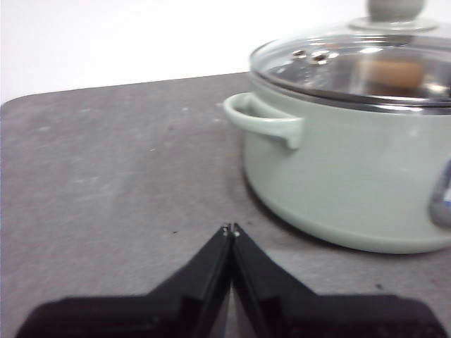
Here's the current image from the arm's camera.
Question: Relative to my fingertips, how far to the side is the steamer @ (345, 170) (millimeters)? Digits only. Use signs: + is right.
Answer: +79

Question: Along the gripper's forward direction, how far do the fingertips have left to the steamer @ (345, 170) (millimeters)? Digits only.
Answer: 92

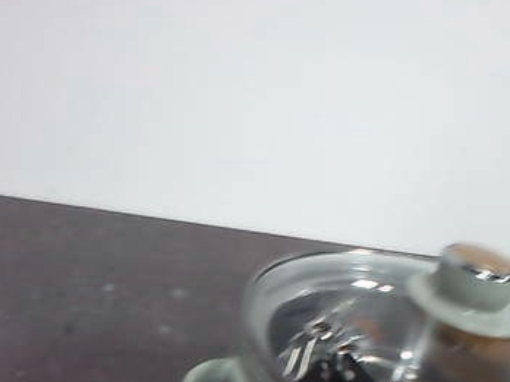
Question: Relative to my fingertips, how far to the side is the lid @ (450, 379) (millimeters)? Digits only. Count right as positive.
Answer: +66

Question: Along the gripper's forward direction, how far do the fingertips have left to the lid @ (450, 379) (millimeters)? Digits only.
Answer: 219

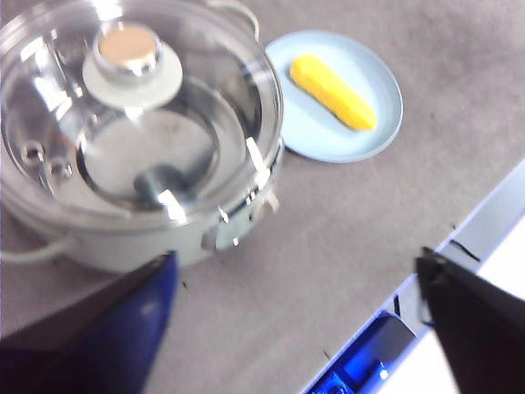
Question: Relative to my fingertips, how far to the side is the light-blue plate @ (378, 127) (millimeters)? Digits only. Use signs: + is right.
Answer: +104

Question: Along the gripper's forward direction, how far do the fingertips have left to the yellow corn @ (332, 92) (millimeters)? Digits only.
Answer: 407

